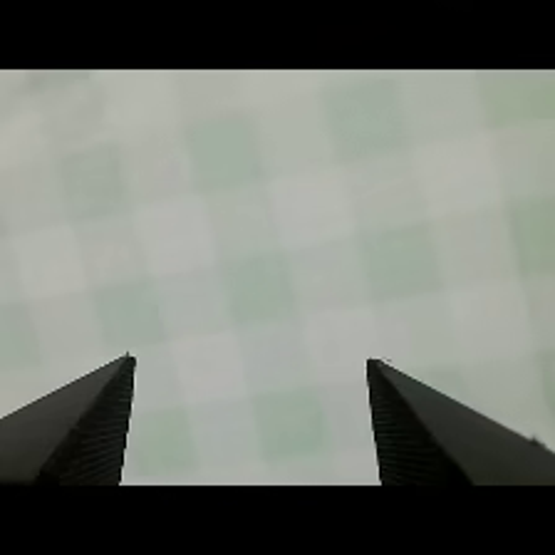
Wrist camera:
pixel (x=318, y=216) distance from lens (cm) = 32.3
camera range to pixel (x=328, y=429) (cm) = 33.6
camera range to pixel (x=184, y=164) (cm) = 33.1
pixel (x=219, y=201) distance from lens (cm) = 33.0
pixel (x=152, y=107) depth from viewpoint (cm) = 33.0
